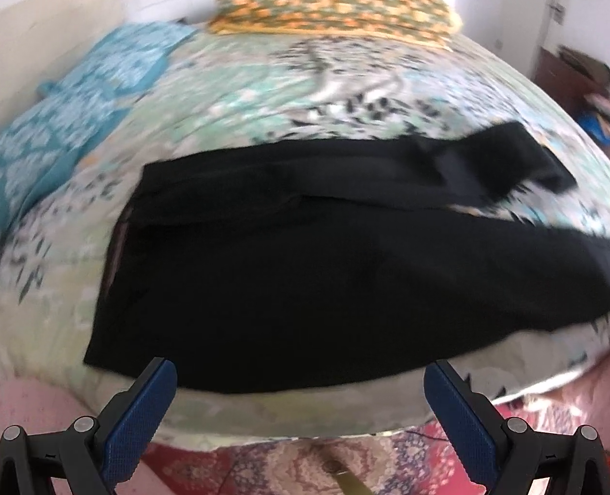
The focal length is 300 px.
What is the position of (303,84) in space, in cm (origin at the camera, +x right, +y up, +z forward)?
(-0.2, 39.1, 63.9)

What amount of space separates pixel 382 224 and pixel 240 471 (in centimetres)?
60.1

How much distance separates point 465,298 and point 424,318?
0.056 meters

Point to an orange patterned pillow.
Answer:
(335, 5)

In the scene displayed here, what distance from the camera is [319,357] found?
254 mm

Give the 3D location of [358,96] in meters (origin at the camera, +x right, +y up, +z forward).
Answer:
(0.119, 0.335, 0.591)

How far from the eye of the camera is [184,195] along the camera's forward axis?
360mm

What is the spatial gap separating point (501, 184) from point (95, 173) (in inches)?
28.37

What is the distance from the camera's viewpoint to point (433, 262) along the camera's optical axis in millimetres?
308

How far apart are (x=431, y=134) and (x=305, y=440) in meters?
0.694

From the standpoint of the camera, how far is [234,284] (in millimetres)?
298

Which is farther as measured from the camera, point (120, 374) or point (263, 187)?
point (263, 187)

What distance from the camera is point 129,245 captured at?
0.337 m

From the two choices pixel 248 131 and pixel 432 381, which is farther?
pixel 248 131

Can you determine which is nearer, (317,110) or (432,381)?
(432,381)

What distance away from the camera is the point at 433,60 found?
0.795 m

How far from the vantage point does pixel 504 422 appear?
2.35 inches

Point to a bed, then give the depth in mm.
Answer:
(340, 80), 643 mm

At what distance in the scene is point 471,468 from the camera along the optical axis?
0.058 m
